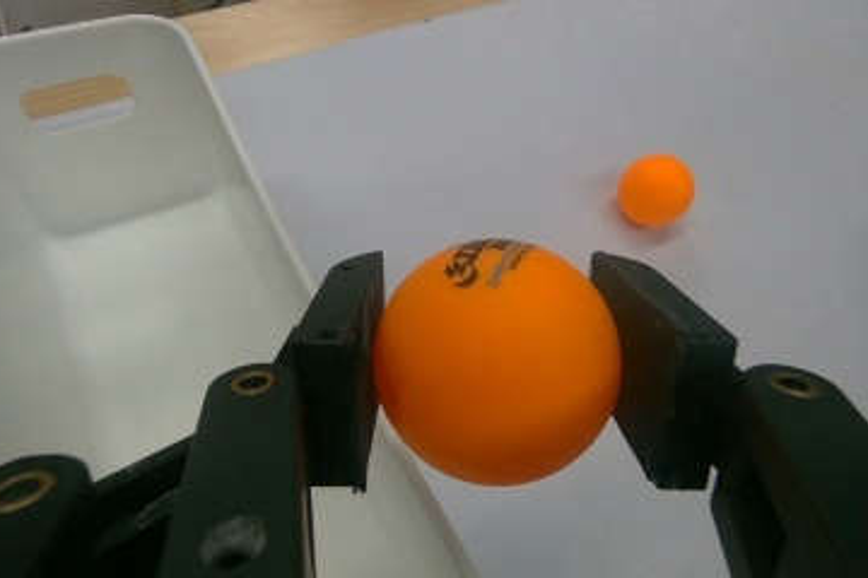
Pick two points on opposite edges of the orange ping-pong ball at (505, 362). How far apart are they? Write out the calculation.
Physical size ≈ 4.0 cm
Opposite edges: (374, 362), (620, 362)
Apparent size = 620 − 374 = 246 px
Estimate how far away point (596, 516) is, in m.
0.219
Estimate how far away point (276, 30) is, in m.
0.400
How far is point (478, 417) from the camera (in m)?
0.077
